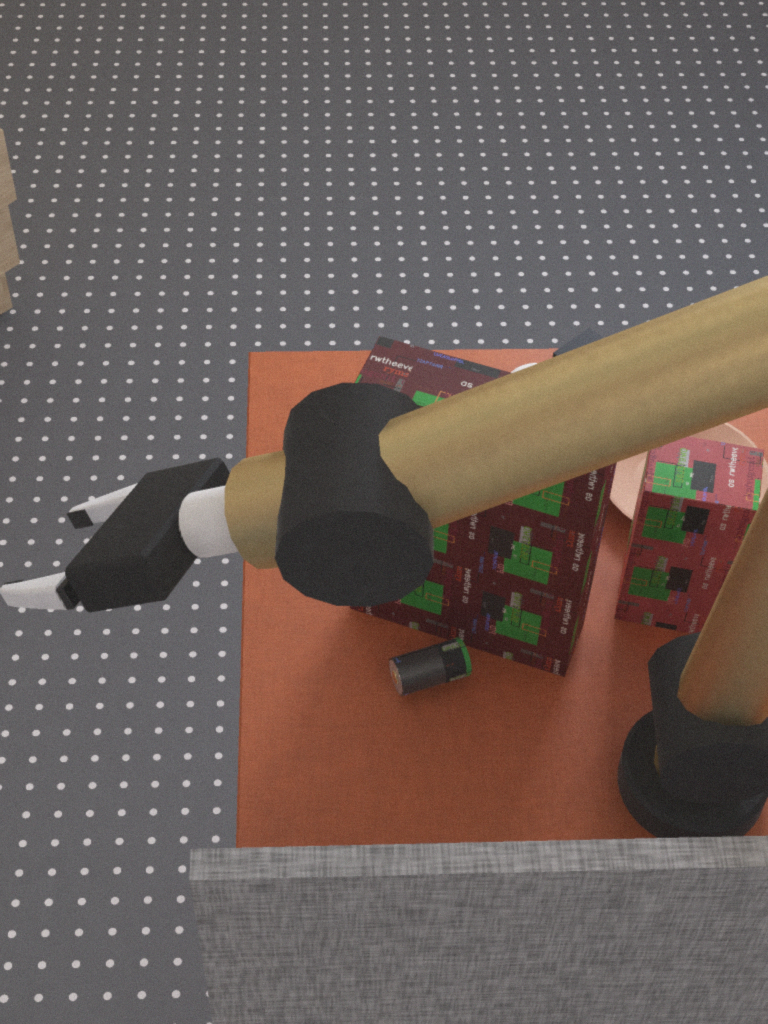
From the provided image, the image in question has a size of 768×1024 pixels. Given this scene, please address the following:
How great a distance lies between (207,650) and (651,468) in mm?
1249

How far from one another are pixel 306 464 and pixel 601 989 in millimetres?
436

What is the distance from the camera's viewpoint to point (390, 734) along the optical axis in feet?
4.20

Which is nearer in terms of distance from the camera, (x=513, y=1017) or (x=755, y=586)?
(x=755, y=586)

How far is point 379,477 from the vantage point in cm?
86.7

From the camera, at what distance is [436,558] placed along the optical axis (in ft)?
4.13

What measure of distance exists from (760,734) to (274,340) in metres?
1.79

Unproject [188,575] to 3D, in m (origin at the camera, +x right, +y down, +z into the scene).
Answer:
(-0.305, 0.099, 2.456)

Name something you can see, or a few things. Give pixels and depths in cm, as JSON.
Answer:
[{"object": "box", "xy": [687, 531], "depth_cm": 124.9}]

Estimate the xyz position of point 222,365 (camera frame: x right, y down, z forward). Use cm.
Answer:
(-28.2, -25.6, 274.8)

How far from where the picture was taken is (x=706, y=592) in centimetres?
130.1

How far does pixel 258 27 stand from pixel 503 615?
2423 mm

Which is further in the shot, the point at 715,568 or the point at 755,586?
the point at 715,568

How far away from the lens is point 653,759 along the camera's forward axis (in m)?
1.23

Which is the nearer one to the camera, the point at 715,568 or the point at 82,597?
the point at 82,597

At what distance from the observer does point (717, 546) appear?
1255mm

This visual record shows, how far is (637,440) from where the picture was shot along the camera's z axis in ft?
2.81

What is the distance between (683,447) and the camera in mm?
1254
